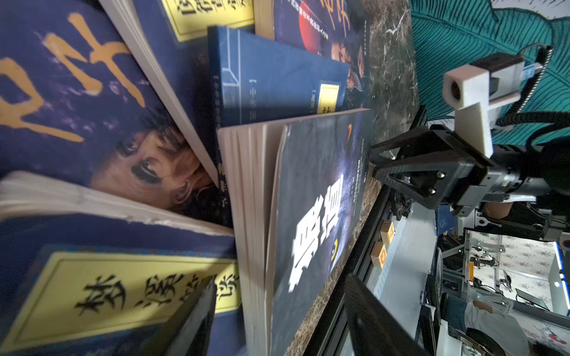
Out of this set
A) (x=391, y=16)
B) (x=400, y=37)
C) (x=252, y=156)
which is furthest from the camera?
(x=400, y=37)

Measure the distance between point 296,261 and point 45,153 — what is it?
12.1 centimetres

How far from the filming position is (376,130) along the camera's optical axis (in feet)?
1.172

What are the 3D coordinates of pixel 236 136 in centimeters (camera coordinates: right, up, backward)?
(-1.8, 1.4, -8.2)

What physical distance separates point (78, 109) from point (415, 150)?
1.034 ft

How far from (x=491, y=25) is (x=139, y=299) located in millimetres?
771

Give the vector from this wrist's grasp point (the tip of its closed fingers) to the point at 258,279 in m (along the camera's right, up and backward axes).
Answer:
(-0.010, 0.001, -0.006)

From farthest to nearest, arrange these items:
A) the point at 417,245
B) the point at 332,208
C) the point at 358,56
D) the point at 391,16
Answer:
the point at 417,245 > the point at 391,16 > the point at 358,56 > the point at 332,208

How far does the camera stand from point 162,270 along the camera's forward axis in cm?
8.2

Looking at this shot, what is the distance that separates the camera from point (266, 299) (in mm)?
101

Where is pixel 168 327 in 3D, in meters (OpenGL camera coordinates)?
(-0.036, -0.047, -0.065)

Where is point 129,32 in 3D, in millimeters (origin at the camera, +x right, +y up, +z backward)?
(-63, 55, -84)

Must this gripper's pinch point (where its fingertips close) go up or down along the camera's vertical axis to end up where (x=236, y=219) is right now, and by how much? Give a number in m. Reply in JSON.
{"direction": "up", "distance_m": 0.030}

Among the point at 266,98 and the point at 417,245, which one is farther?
the point at 417,245

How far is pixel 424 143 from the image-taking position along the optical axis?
0.832 feet

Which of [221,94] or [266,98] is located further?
[266,98]

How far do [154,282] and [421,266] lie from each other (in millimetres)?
807

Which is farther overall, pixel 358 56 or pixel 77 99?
pixel 358 56

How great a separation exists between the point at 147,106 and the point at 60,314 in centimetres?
8.1

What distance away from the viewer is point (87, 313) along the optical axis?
0.225ft

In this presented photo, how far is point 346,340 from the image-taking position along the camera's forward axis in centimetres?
28.8

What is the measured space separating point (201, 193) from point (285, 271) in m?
0.064

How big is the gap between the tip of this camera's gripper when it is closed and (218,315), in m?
0.044

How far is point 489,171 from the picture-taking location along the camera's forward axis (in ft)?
0.629

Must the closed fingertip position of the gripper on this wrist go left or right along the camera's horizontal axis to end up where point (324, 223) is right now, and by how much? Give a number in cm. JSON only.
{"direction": "right", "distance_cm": 3.6}

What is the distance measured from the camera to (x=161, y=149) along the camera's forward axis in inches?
4.11

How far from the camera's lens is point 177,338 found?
6.1 centimetres
